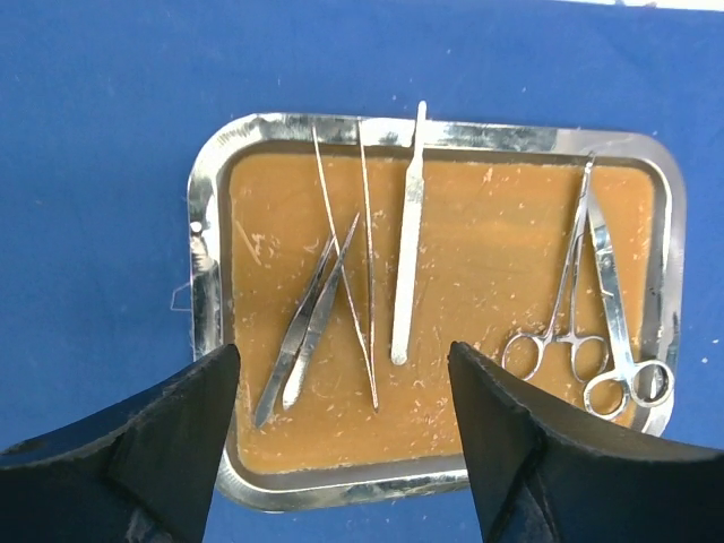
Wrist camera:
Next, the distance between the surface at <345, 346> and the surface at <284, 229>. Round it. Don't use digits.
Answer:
six centimetres
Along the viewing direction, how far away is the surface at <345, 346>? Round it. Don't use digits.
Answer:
twenty-two centimetres
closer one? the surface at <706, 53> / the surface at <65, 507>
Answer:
the surface at <65, 507>
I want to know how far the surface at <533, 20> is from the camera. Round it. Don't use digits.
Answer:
twenty-two centimetres
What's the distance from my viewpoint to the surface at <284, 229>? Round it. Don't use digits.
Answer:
twenty-one centimetres
